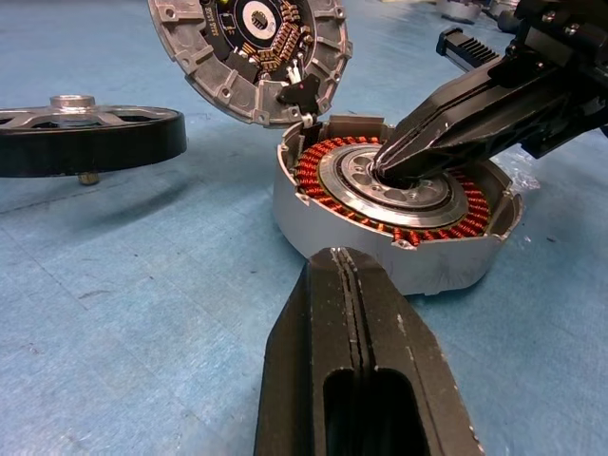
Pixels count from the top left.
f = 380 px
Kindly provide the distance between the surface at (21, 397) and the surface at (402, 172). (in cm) 13.5 cm
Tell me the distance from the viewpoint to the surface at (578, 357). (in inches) 5.0 in
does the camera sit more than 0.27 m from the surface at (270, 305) No
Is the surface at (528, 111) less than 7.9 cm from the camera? No
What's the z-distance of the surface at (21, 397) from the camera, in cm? 9.0 cm
